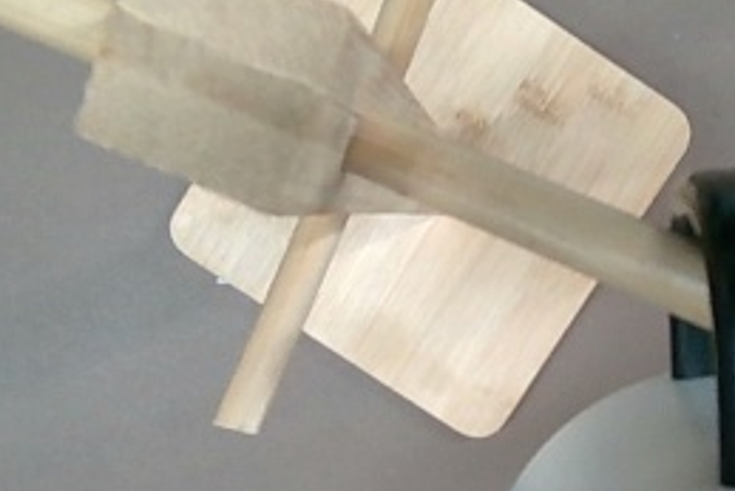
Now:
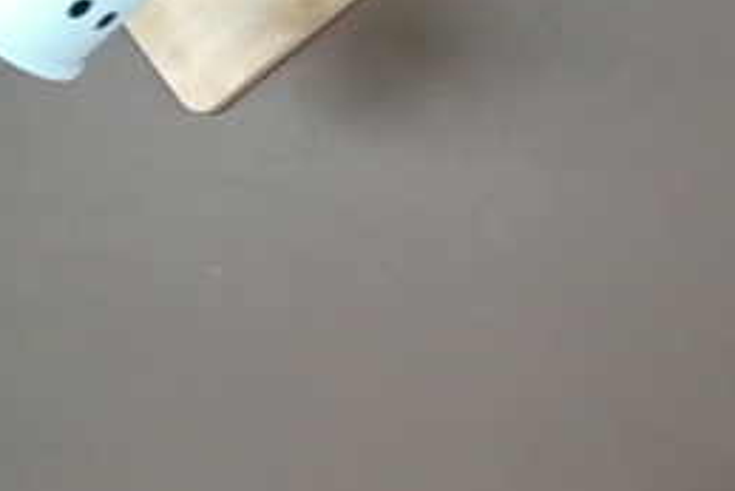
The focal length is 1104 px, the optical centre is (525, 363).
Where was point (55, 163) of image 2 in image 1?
out of view
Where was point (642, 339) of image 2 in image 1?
out of view
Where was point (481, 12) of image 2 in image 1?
out of view
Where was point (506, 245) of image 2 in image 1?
out of view
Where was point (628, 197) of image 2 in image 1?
out of view
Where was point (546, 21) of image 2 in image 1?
out of view
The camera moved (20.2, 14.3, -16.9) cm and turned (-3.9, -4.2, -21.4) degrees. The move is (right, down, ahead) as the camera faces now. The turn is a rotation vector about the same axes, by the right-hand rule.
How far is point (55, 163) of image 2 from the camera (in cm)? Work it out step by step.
In image 1: out of view, so can't triangulate
Depth by eye ~ 65.6 cm
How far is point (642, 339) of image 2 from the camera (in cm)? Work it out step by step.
In image 1: out of view, so can't triangulate
Depth by eye ~ 63.5 cm
